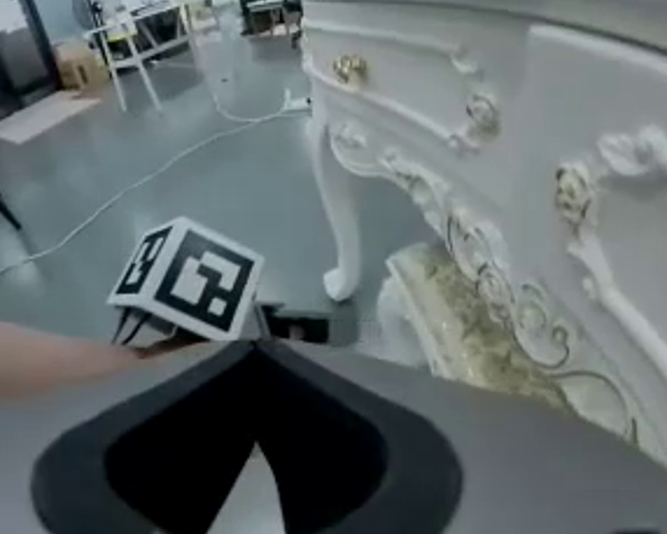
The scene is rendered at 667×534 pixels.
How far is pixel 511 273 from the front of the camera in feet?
0.748

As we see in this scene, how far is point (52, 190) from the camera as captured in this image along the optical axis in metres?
1.588

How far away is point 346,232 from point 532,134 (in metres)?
0.596

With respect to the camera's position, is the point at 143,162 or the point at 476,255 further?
the point at 143,162

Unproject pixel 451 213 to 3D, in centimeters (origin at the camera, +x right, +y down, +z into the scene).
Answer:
(9.4, -4.0, 27.9)

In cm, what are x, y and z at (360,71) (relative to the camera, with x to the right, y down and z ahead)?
(3.2, -18.3, 30.3)

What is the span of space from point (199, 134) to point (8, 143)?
240.6 cm

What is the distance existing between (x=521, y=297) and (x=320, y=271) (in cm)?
83.7

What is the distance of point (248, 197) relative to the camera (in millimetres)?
1348

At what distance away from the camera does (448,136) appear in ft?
0.776

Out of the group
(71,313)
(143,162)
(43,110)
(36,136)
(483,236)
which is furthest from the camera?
(43,110)

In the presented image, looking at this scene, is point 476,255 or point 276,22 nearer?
point 476,255

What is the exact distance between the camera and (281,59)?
2910 mm

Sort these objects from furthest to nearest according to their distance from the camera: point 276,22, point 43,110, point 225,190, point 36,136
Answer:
point 276,22 > point 43,110 > point 36,136 > point 225,190

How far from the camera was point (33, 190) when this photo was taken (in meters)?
1.608

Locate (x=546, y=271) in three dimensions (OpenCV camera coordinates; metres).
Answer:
(0.115, 0.007, 0.187)

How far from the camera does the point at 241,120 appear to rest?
6.330 ft

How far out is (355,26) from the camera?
27.6cm

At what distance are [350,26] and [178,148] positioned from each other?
1.771m

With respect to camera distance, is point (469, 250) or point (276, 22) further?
point (276, 22)

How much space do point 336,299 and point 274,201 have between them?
540 millimetres

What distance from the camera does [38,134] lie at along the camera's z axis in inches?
95.18

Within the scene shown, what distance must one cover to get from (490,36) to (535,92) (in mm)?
46
